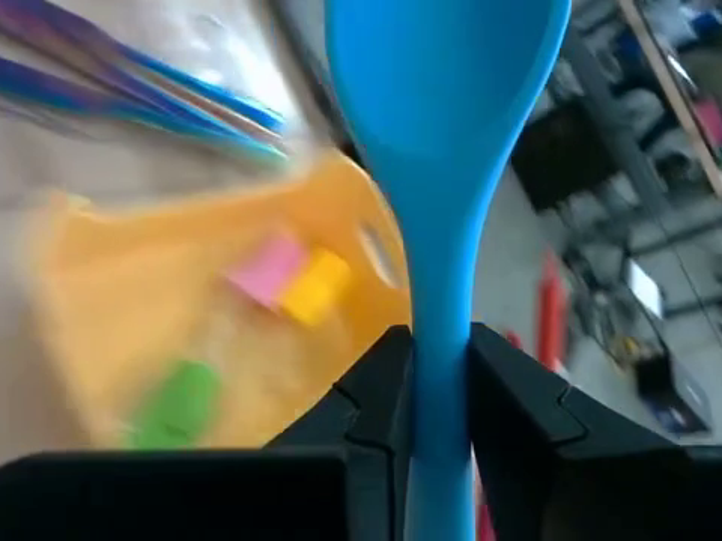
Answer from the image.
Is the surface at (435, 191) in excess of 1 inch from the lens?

yes

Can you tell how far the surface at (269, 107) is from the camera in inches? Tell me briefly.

Along the camera's viewing axis, the surface at (269, 107) is 16.1 inches out.

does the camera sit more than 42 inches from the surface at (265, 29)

no

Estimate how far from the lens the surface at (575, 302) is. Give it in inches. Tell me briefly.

The surface at (575, 302) sits 104.3 inches from the camera.

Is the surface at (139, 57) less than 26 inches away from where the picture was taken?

yes

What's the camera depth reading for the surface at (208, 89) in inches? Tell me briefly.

Measured from the camera, the surface at (208, 89) is 14.6 inches away.

